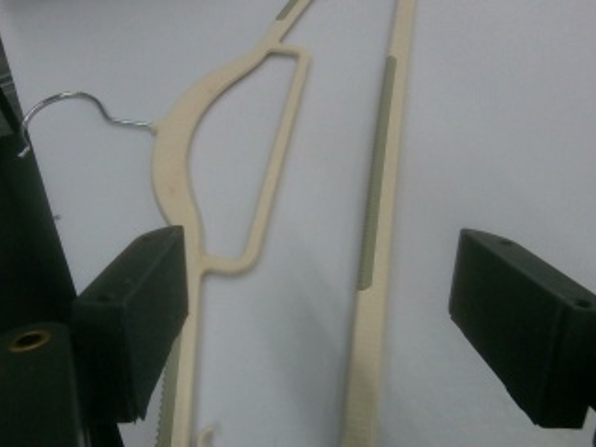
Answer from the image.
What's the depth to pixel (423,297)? Estimated at 176 millimeters.
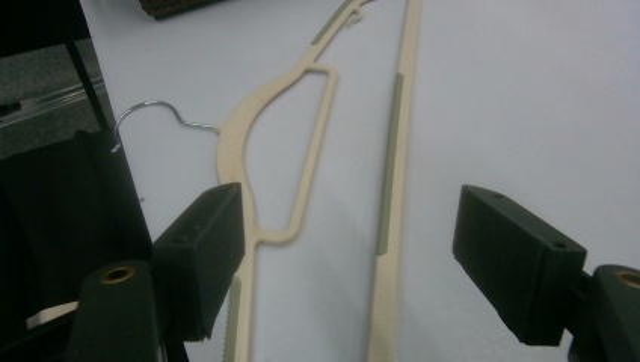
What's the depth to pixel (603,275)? Estimated at 64 millimeters.
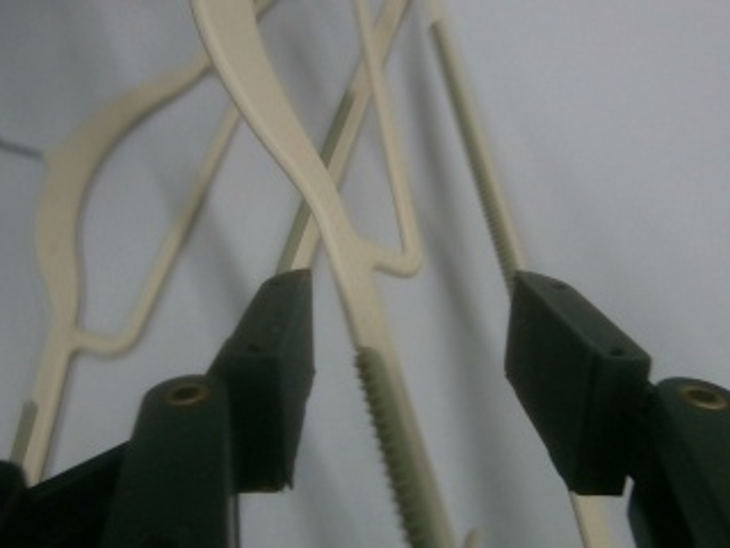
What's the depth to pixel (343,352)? Estimated at 201 millimeters.
